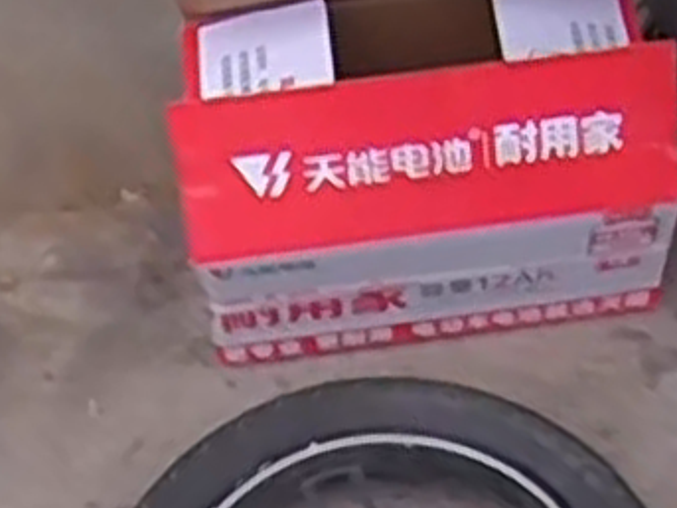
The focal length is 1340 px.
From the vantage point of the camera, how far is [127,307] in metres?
0.985

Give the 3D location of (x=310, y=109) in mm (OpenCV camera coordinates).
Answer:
(-16, -86, 803)

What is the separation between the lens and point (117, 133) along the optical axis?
3.480ft

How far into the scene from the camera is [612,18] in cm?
90.7

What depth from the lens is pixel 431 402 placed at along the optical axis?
0.847 meters

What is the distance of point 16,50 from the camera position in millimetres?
1115

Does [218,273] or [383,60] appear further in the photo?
[383,60]

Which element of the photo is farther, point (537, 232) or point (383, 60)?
point (383, 60)

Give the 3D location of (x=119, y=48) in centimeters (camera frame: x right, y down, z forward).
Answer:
(-17.7, -16.6, 110.1)

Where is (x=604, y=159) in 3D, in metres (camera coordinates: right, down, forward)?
(0.165, -0.059, 0.826)

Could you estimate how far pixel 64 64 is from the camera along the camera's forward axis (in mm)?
1094

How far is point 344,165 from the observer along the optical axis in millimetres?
821

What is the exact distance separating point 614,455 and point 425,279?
0.580ft

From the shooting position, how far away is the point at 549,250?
34.14 inches

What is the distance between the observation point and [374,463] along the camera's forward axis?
33.12 inches

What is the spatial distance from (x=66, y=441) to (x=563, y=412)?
13.47 inches

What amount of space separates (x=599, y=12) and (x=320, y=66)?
19.4 centimetres

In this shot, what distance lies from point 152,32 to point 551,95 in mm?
419

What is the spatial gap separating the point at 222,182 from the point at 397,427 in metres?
0.186

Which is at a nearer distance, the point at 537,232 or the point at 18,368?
the point at 537,232

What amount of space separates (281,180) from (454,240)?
0.397ft
